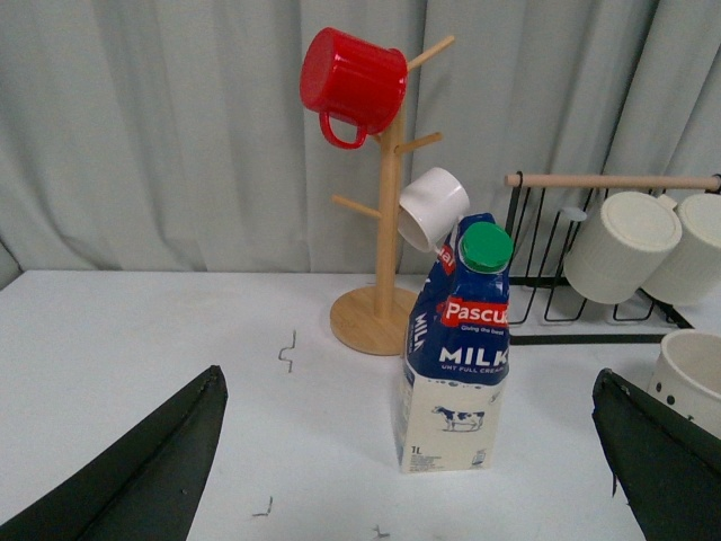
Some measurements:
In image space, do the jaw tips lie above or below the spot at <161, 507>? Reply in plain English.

In the picture, the jaw tips are above the spot at <161, 507>.

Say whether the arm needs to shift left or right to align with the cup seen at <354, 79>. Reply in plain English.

With the gripper as reference, the cup seen at <354, 79> sits to the left.

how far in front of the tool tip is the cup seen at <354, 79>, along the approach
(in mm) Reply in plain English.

Looking down the gripper's axis, the fingertips are behind the cup seen at <354, 79> by 306 mm.

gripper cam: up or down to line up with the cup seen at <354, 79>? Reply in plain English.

Aiming the end effector at the cup seen at <354, 79> requires, in the camera image, a move up.

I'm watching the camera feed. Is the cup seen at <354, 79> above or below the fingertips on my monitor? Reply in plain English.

In the image, the cup seen at <354, 79> is above the fingertips.

